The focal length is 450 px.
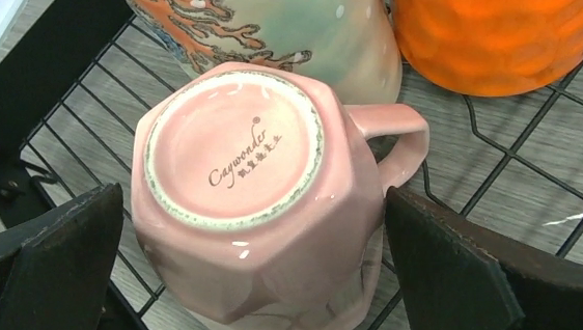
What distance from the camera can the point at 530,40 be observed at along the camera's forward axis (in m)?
0.165

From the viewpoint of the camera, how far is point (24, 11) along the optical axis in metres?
0.371

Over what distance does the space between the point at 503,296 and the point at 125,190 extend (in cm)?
25.1

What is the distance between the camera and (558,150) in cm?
21.7

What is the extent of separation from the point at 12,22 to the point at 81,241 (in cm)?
35.6

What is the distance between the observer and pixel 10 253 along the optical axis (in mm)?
86

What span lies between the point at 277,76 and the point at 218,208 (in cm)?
4.0

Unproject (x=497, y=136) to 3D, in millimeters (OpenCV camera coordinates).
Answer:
(101, -14, 227)

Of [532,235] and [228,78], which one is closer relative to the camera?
[228,78]

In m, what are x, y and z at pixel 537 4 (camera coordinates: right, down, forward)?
(0.079, -0.052, 0.147)

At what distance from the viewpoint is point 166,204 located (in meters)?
0.109

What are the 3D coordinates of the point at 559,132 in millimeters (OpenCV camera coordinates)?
(126, -16, 219)

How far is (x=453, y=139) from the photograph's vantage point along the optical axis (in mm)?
232

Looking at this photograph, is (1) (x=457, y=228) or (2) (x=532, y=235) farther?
(2) (x=532, y=235)

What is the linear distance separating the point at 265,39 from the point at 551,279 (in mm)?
95

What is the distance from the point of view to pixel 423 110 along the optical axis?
9.49 inches

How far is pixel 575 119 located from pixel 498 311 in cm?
17.3

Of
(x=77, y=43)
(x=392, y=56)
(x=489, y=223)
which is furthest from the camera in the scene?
(x=77, y=43)

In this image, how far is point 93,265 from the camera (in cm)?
12.2

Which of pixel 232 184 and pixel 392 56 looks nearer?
pixel 232 184

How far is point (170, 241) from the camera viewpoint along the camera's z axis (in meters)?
0.108

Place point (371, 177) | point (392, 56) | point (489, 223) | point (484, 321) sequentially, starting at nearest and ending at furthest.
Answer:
point (484, 321)
point (371, 177)
point (392, 56)
point (489, 223)

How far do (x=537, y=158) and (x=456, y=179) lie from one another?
37mm
